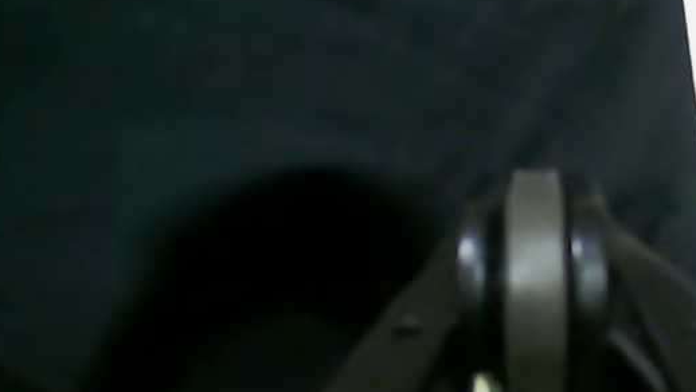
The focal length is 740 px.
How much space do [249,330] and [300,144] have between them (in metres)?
0.061

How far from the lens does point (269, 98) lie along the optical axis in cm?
25.5

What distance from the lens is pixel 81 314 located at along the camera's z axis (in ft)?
0.699

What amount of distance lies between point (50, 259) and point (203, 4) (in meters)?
0.095

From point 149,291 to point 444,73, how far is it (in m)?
0.130

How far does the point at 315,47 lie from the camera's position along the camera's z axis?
26.8 centimetres

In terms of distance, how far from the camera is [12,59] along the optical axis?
23.7 cm

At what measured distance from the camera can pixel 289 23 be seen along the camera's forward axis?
0.267 meters

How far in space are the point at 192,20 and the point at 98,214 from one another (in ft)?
0.234

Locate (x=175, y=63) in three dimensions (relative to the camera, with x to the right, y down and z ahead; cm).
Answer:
(-5.0, -4.0, 25.1)

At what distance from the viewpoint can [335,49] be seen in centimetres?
27.0

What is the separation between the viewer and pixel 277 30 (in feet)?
0.870

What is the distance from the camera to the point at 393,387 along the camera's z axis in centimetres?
7.5

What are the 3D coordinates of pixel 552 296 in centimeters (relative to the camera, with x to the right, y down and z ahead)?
(2.6, 1.3, 9.0)

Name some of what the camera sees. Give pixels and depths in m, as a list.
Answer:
- shirt [86, 32]: 0.247 m
